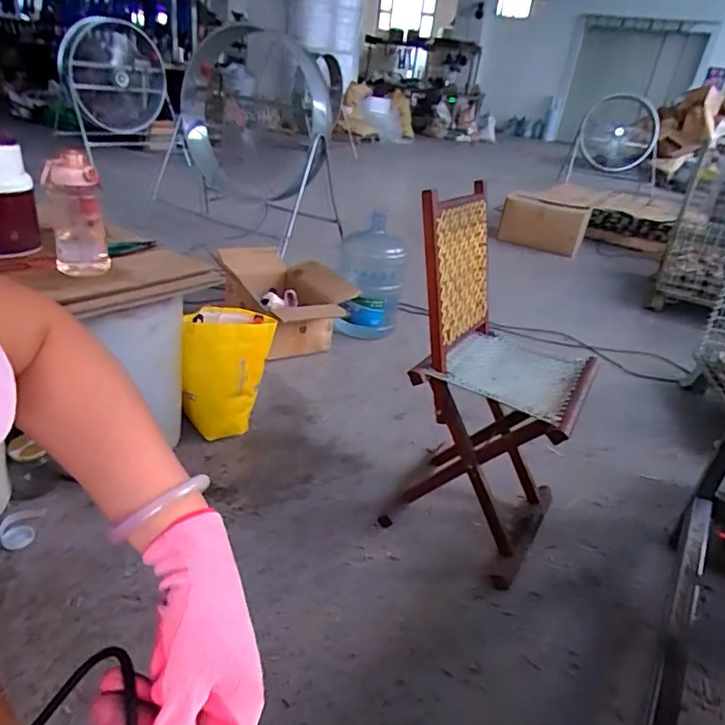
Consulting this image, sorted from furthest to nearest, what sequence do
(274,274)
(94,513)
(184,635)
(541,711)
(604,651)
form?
1. (274,274)
2. (94,513)
3. (604,651)
4. (541,711)
5. (184,635)

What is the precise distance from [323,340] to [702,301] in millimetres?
1803

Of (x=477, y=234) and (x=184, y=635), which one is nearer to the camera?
(x=184, y=635)

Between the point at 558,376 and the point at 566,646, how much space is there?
528mm

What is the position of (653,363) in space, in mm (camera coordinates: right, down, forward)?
(1184, 5, 2167)

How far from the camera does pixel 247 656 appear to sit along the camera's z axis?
11.86 inches

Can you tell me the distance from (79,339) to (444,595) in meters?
0.95

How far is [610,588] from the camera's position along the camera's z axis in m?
1.15

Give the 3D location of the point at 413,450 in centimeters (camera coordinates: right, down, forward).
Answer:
(15.1, 26.0, 156.8)

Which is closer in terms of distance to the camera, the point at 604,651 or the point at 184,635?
the point at 184,635

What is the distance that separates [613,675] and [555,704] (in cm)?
14.5

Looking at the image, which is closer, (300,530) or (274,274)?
(300,530)

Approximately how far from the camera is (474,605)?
106.7 cm

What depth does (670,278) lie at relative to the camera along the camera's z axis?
2.57m

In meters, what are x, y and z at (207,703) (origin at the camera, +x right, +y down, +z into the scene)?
(-0.083, 0.183, 0.286)

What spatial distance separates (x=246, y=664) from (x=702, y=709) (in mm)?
1010

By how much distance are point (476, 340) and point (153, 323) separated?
0.72 meters

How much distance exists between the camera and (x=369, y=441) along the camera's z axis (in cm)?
159.7

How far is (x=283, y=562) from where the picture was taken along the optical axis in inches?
43.72

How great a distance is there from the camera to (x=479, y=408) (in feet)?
5.36

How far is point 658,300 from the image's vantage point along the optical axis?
256.5cm

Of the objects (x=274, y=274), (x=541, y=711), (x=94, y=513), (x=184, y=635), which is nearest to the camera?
(x=184, y=635)

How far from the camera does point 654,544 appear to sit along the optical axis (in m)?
1.26
